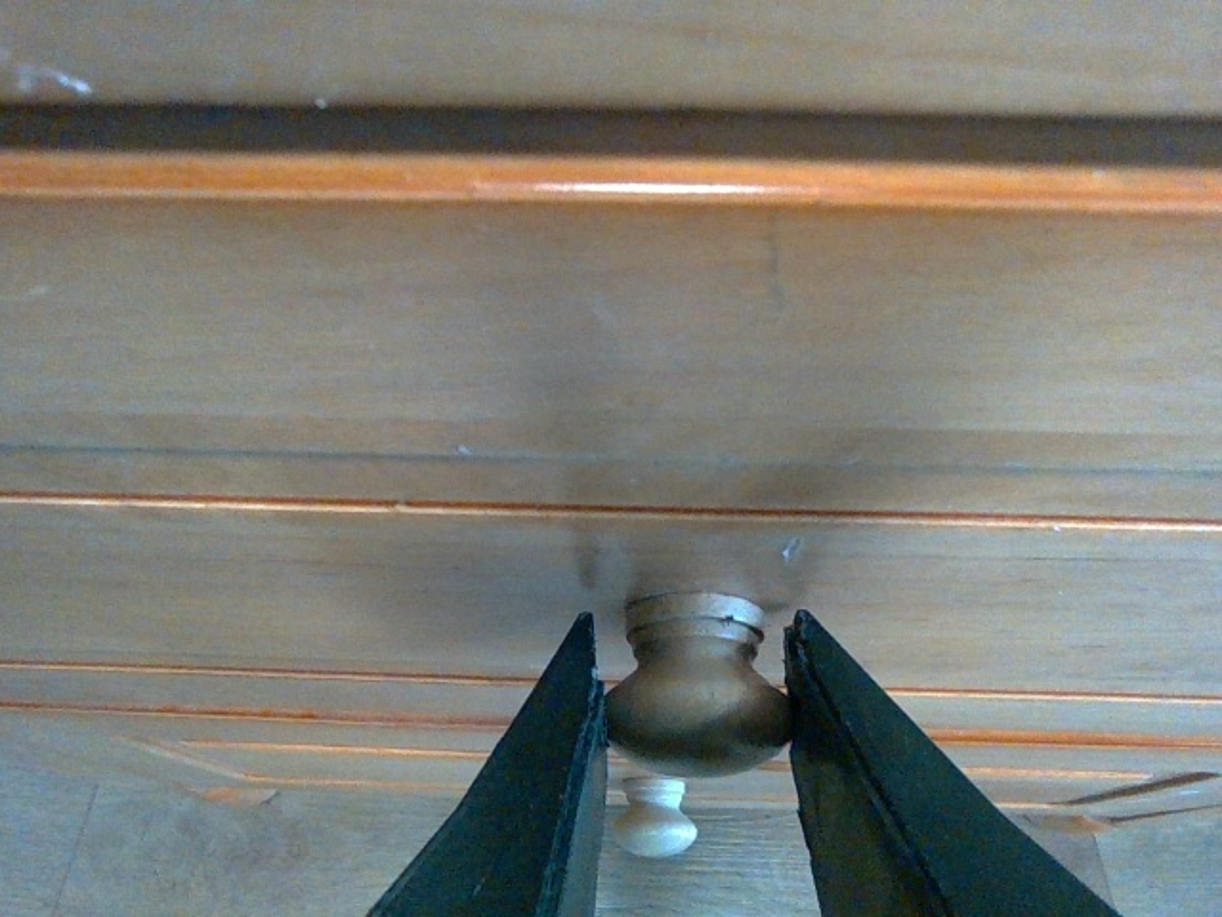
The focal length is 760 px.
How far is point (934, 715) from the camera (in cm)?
14.0
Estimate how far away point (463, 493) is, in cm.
7.1
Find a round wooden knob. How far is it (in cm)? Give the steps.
Location: (652, 830)
Edge pixels: (617, 817), (688, 817)
Size in pixels = 688 - 617 = 71 px
Physical size ~ 2.1 cm
Depth = focal length * physical size / size in pixels = 760 * 2.1 / 71 = 22.5 cm
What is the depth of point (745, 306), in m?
0.05
